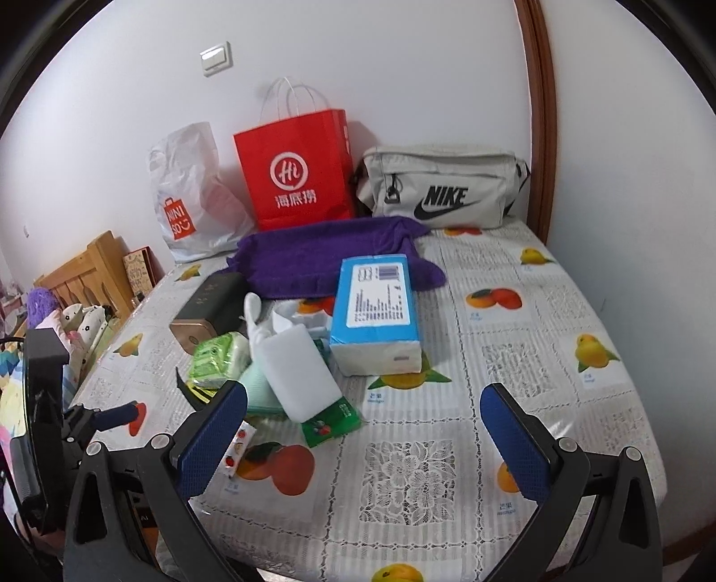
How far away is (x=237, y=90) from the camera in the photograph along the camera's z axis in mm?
488

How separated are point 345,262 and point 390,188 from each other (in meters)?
0.254

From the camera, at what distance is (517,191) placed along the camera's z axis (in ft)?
1.730

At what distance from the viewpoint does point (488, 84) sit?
18.01 inches

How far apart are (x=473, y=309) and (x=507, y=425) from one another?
288 millimetres

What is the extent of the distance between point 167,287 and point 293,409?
0.515 m

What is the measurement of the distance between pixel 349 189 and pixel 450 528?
60.2cm

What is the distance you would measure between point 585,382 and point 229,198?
2.401 ft

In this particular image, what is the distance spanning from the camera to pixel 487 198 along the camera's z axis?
50.1 cm

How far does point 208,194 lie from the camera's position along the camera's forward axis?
498 mm

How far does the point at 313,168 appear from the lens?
51.4 centimetres

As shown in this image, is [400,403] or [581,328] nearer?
[400,403]

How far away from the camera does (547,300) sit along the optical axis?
344mm

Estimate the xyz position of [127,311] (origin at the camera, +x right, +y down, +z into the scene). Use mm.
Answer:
(-944, 27, 799)

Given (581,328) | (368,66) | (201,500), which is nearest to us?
(201,500)

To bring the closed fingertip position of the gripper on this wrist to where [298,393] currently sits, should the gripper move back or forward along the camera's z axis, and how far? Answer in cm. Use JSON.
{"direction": "forward", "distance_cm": 10.1}

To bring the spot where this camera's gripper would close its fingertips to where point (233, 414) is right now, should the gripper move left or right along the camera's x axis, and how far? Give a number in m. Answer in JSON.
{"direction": "left", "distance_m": 0.051}

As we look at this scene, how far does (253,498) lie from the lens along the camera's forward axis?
0.190m

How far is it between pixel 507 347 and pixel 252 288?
0.373m

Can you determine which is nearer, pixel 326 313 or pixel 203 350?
pixel 203 350

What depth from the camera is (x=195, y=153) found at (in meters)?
0.440

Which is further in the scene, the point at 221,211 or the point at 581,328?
the point at 221,211

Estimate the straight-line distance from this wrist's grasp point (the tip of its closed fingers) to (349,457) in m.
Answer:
0.137

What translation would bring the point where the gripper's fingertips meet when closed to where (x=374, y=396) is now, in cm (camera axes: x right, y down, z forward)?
(0.9, 5.8, 14.1)

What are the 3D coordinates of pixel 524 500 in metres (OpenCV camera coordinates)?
(0.135, 0.165, 0.159)

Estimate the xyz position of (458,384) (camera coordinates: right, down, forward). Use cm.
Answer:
(9.7, 8.3, 26.7)

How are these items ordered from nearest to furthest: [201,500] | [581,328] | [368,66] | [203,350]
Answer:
[201,500], [203,350], [581,328], [368,66]
